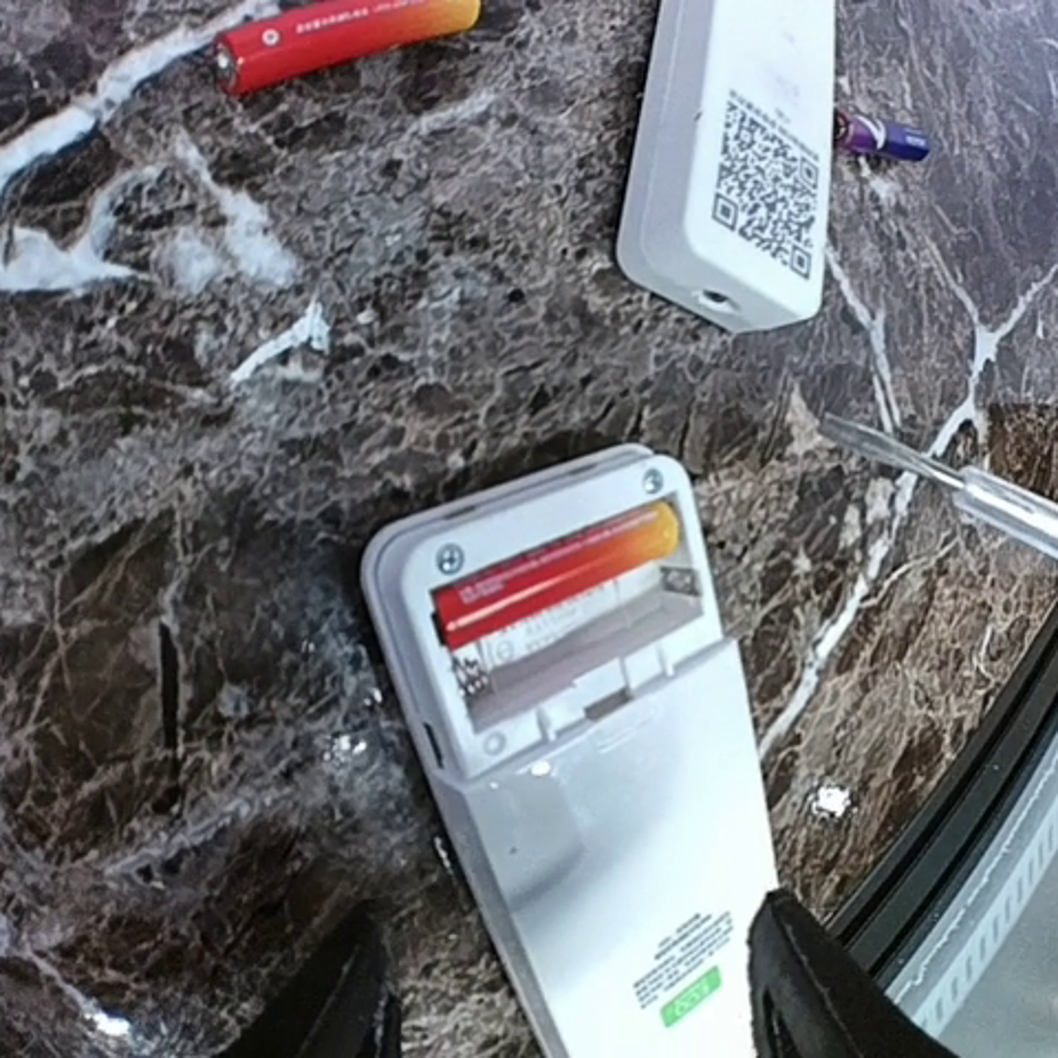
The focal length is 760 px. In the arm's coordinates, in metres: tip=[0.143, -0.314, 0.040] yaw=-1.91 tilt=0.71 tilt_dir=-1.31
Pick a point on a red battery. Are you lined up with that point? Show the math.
Red battery: at (261, 54)
Where the gripper would land, going straight down: (524, 895)
Offset right in the picture ≈ -0.036 m
Offset up in the picture ≈ 0.120 m
Picture right, in the arm's axes = (cos(yaw), sin(yaw)) = (cos(-1.91), sin(-1.91)) = (-0.333, -0.943)
Picture up, in the arm's axes = (-sin(yaw), cos(yaw)) = (0.943, -0.333)
Move = offset right · picture right + offset up · picture up = -0.036 · (-0.333, -0.943) + 0.120 · (0.943, -0.333) = (0.125, -0.006) m
Goal = tip + move = (0.143, -0.314) + (0.125, -0.006) = (0.268, -0.320) m
Length of the move = √(0.125² + (-0.006)²) = 0.125 m
Lined up (within 0.02 m)? 0.125 ≥ 0.02, so no
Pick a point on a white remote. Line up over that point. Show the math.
White remote: at (721, 236)
Where the gripper would land, going straight down: (524, 895)
Offset right in the picture ≈ 0.035 m
Offset up in the picture ≈ 0.099 m
Picture right, in the arm's axes = (cos(yaw), sin(yaw)) = (cos(-1.91), sin(-1.91)) = (-0.333, -0.943)
Picture up, in the arm's axes = (-sin(yaw), cos(yaw)) = (0.943, -0.333)
Move = offset right · picture right + offset up · picture up = 0.035 · (-0.333, -0.943) + 0.099 · (0.943, -0.333) = (0.082, -0.066) m
Goal = tip + move = (0.143, -0.314) + (0.082, -0.066) = (0.225, -0.380) m
Length of the move = √(0.082² + (-0.066)²) = 0.105 m
Already lined up (within 0.02 m)? 0.105 ≥ 0.02, so no
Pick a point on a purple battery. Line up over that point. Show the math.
Purple battery: at (858, 133)
Where the gripper would land, going straight down: (524, 895)
Offset right in the picture ≈ 0.100 m
Offset up in the picture ≈ 0.147 m
Picture right, in the arm's axes = (cos(yaw), sin(yaw)) = (cos(-1.91), sin(-1.91)) = (-0.333, -0.943)
Picture up, in the arm's axes = (-sin(yaw), cos(yaw)) = (0.943, -0.333)
Move = offset right · picture right + offset up · picture up = 0.100 · (-0.333, -0.943) + 0.147 · (0.943, -0.333) = (0.105, -0.143) m
Goal = tip + move = (0.143, -0.314) + (0.105, -0.143) = (0.248, -0.457) m
Length of the move = √(0.105² + (-0.143)²) = 0.177 m
Already lined up (within 0.02 m)? 0.177 ≥ 0.02, so no
